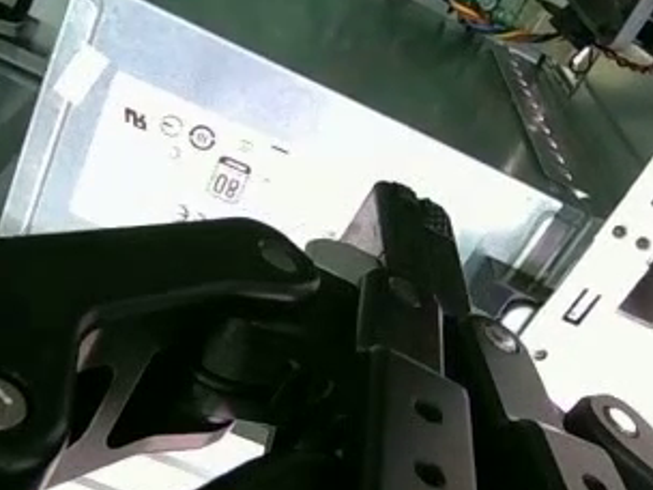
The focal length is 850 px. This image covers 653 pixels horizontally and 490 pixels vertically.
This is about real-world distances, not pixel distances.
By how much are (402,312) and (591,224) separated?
0.12 metres

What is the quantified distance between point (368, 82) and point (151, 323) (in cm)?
14.4

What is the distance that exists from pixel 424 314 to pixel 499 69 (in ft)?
0.69

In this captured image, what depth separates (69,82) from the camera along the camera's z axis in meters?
0.21

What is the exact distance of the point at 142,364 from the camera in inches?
4.02

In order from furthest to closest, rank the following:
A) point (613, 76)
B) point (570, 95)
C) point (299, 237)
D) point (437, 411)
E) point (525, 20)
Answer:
1. point (525, 20)
2. point (570, 95)
3. point (613, 76)
4. point (299, 237)
5. point (437, 411)

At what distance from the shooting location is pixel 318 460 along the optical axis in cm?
9.0

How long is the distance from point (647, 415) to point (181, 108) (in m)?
0.34

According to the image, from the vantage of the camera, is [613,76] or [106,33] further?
[613,76]

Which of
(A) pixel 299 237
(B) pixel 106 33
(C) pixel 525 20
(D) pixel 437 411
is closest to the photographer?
(D) pixel 437 411

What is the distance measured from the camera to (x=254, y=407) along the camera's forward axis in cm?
11.3

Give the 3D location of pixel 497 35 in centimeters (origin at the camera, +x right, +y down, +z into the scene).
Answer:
(6.8, -8.3, 34.2)

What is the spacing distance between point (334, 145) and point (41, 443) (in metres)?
0.15

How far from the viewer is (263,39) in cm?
21.7

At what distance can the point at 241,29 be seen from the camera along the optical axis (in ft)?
0.71

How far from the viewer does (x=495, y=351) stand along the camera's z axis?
120 mm

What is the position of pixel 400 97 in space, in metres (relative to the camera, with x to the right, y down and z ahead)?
(0.020, -0.039, 0.231)

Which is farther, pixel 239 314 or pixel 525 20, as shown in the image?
pixel 525 20

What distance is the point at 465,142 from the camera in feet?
0.74

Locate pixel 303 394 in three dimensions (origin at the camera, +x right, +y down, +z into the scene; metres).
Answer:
(-0.003, 0.020, 0.110)

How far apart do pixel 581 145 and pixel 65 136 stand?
6.10 inches

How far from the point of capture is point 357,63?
241 mm

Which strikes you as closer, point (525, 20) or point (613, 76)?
point (613, 76)
